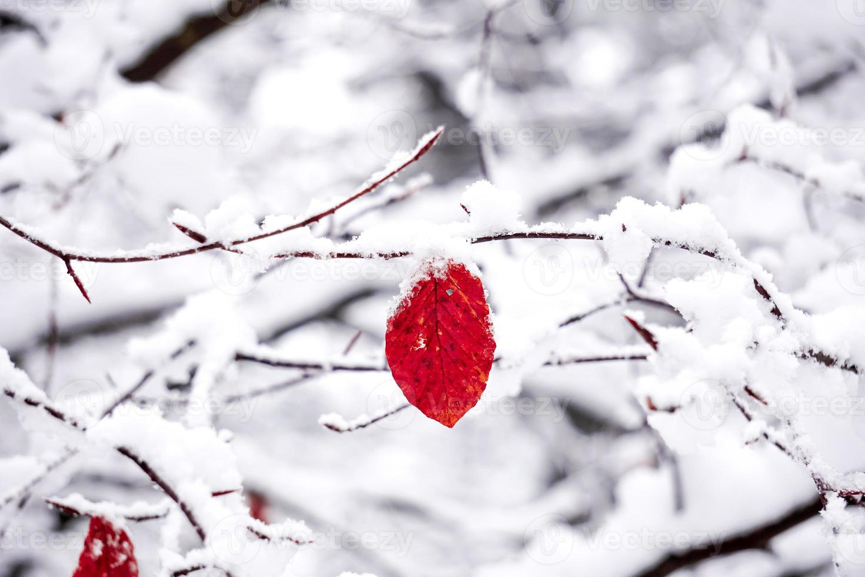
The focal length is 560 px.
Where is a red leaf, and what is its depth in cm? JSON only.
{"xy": [442, 342], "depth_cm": 21.7}
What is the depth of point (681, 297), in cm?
25.0
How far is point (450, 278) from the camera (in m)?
0.217
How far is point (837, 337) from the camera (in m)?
0.257
